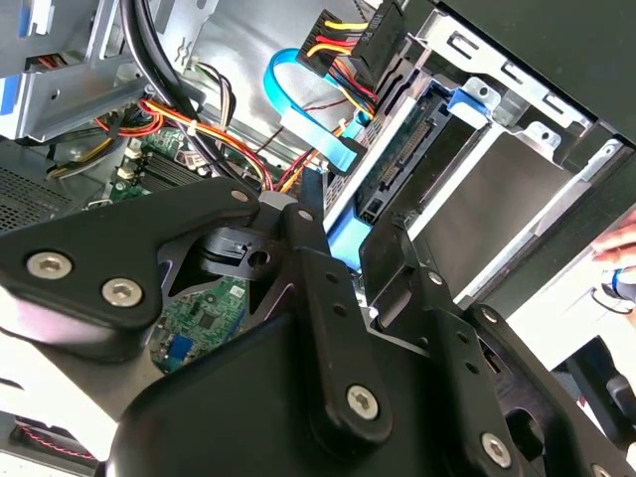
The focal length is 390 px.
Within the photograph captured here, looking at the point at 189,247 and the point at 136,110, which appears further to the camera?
the point at 136,110

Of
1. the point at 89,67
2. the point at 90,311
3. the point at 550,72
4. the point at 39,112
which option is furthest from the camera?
the point at 89,67

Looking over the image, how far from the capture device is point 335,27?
0.16 m

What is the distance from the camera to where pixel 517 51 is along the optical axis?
14.3cm

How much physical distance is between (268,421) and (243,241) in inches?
2.23

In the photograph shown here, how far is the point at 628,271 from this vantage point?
0.35m

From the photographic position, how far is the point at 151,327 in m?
0.07

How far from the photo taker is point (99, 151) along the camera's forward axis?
0.32m

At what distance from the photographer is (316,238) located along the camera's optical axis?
0.11 meters

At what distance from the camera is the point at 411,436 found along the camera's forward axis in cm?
7.0

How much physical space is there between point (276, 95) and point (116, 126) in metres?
0.18

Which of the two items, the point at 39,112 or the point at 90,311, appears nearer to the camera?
the point at 90,311

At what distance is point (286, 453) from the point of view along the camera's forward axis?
0.06 metres

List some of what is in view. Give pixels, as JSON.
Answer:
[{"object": "blue data cable", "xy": [299, 119]}]

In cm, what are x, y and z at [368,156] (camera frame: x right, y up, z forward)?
(2.5, 3.9, 19.3)

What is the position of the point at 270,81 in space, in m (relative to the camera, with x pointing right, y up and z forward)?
(-0.019, 0.063, 0.161)
